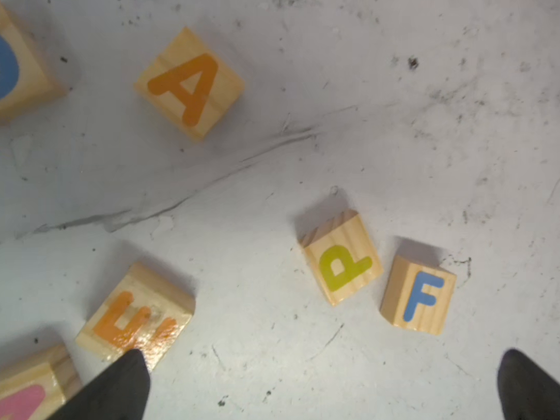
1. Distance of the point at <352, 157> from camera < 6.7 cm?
Nope
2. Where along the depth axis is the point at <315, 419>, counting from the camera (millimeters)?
183 mm
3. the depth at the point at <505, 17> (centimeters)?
17.0 cm
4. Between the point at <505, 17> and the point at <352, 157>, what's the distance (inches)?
4.6 in
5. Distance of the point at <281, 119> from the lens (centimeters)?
15.7 cm
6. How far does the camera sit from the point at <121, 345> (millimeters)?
146 mm
